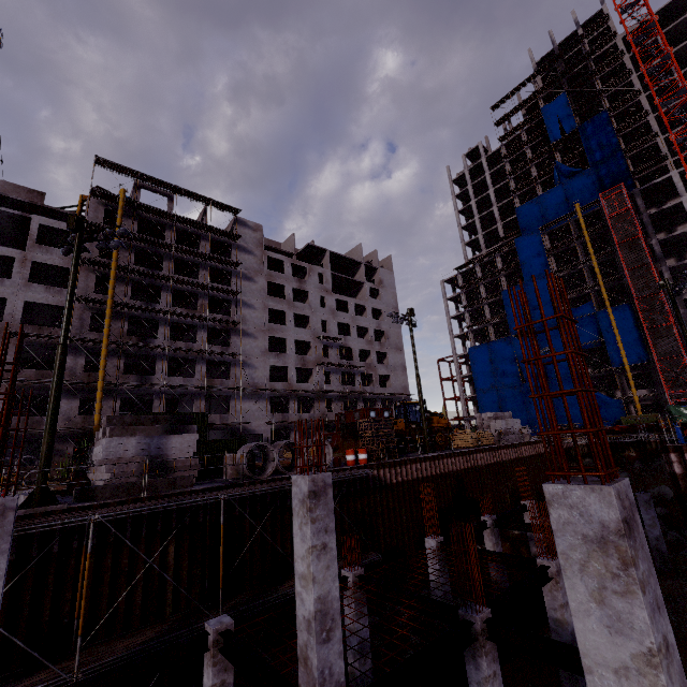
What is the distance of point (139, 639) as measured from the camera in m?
11.0

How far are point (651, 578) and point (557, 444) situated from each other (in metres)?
1.30

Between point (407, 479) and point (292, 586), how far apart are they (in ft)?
32.9

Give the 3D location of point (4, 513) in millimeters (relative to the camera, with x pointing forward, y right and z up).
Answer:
(7480, -7375, -3705)

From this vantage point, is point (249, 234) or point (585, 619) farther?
point (249, 234)

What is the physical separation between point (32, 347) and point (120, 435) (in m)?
25.2

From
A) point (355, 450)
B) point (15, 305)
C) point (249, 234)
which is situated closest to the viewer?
point (355, 450)

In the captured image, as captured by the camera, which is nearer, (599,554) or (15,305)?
(599,554)

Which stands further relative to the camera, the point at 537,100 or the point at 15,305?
the point at 537,100

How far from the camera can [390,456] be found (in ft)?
74.7

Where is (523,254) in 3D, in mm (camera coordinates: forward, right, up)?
(56750, 29705, 14631)

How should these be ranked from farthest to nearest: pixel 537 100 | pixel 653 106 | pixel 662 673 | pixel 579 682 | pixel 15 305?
pixel 537 100 > pixel 653 106 > pixel 15 305 > pixel 579 682 > pixel 662 673

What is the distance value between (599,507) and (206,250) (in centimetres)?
4648

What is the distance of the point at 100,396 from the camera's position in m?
30.0

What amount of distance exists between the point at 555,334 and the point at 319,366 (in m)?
35.7

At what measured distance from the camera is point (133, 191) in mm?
39500

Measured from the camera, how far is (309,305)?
5159 cm

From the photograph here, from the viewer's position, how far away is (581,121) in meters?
59.9

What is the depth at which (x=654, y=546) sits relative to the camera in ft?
68.4

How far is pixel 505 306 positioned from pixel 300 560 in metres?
59.6

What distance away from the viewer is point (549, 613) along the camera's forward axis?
468 inches

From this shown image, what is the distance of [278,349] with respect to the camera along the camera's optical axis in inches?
2137

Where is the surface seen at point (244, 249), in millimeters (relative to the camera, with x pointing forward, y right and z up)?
(46812, -13532, 12800)
